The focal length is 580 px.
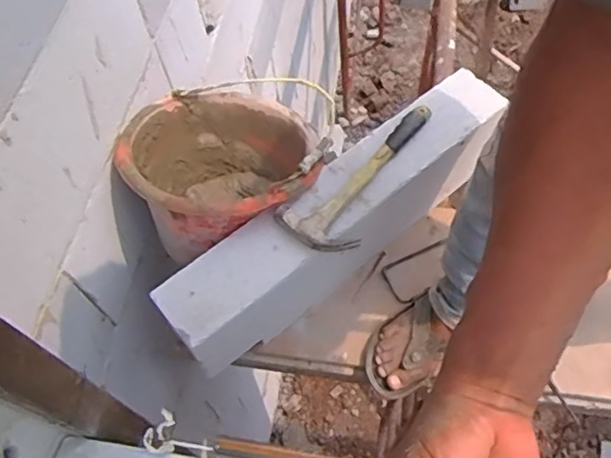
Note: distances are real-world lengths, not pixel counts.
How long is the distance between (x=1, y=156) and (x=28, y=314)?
0.610 feet

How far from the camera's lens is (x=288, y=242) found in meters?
0.77

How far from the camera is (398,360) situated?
34.38 inches

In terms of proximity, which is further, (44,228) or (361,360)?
(361,360)

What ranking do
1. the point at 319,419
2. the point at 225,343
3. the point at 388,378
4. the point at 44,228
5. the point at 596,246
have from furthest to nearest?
the point at 319,419 → the point at 388,378 → the point at 225,343 → the point at 44,228 → the point at 596,246

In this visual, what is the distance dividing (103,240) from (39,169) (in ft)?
0.60

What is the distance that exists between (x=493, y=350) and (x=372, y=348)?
1.926 feet

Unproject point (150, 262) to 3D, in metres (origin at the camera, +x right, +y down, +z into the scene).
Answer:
(-0.252, 0.055, 0.946)

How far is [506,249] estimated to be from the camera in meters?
0.32

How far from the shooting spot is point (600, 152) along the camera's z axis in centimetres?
30.8

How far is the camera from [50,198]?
2.224 ft

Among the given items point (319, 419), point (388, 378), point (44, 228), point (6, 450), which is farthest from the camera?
point (319, 419)

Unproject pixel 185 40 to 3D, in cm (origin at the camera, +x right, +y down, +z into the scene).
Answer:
(-22.1, -34.8, 107.0)

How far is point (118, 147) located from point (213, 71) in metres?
0.48

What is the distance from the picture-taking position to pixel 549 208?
31.4cm

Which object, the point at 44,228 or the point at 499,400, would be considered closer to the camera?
the point at 499,400

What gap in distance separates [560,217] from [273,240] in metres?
0.49

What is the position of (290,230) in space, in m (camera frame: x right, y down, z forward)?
(-0.020, 0.002, 0.768)

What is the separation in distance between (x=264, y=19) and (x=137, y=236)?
88.1 centimetres

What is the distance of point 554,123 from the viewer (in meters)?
0.31

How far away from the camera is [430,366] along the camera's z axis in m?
0.86

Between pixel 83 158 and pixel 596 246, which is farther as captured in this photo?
pixel 83 158

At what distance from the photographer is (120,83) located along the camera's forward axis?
80.0 cm
